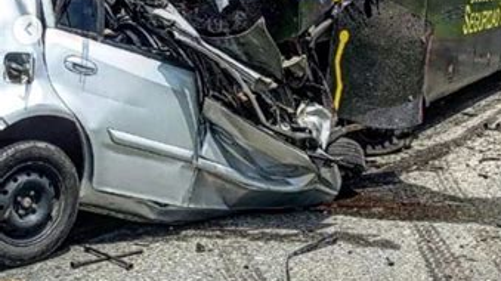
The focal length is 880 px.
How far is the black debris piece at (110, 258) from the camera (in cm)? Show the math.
Opposite edges: (69, 262), (133, 264)
True size ≈ 33.5 cm
Apparent size = √((133 - 69)² + (264 - 262)²) = 64 px
Depth = focal length · true size / apparent size = 880 · 33.5 / 64 = 460.6 cm
